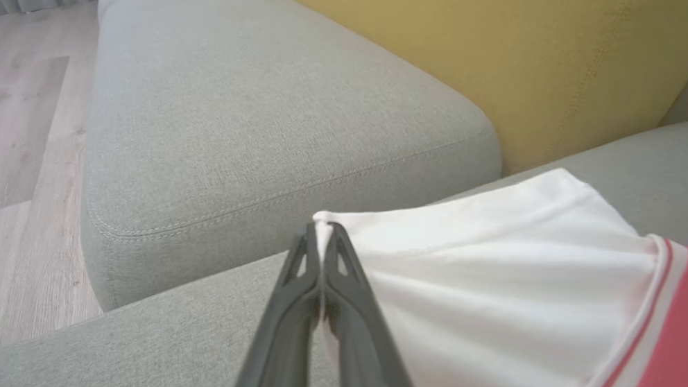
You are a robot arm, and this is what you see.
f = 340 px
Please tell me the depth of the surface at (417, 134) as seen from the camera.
44.2 cm
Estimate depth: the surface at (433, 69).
65.3 cm
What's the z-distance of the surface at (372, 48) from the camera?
66.2 cm
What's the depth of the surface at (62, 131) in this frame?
107.7 cm
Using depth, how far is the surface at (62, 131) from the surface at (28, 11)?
228.3 cm
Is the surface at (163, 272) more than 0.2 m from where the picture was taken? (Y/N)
Y
